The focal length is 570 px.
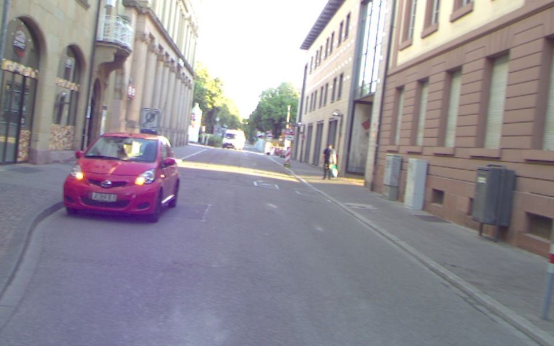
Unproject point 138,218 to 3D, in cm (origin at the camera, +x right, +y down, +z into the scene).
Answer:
(-243, 76, 979)

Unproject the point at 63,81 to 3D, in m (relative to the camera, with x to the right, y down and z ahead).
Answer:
(-6.75, -2.79, 17.28)

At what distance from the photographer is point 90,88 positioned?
1932 cm

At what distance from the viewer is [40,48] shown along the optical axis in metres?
14.8

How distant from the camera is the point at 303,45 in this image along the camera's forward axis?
59.3 meters

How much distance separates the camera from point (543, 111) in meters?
12.1

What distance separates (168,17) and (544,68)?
28767 mm

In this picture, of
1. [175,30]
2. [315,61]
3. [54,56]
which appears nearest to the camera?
[54,56]

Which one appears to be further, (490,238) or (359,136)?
(359,136)

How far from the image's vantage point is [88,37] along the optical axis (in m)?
18.7

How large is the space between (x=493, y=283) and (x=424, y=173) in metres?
9.70

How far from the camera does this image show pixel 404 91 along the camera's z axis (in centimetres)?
2176

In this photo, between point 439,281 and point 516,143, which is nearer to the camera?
point 439,281

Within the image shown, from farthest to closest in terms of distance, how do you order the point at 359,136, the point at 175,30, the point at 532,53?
the point at 175,30
the point at 359,136
the point at 532,53

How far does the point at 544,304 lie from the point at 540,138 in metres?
6.09

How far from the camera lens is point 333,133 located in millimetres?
37020

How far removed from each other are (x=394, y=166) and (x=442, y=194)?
377 centimetres

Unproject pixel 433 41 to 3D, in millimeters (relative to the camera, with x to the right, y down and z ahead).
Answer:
(4940, -4082, 19000)

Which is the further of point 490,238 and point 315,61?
point 315,61

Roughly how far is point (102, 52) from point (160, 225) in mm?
12546

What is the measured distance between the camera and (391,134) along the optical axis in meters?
22.9

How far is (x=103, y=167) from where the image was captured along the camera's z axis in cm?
913

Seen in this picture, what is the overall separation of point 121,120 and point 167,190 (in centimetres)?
1828
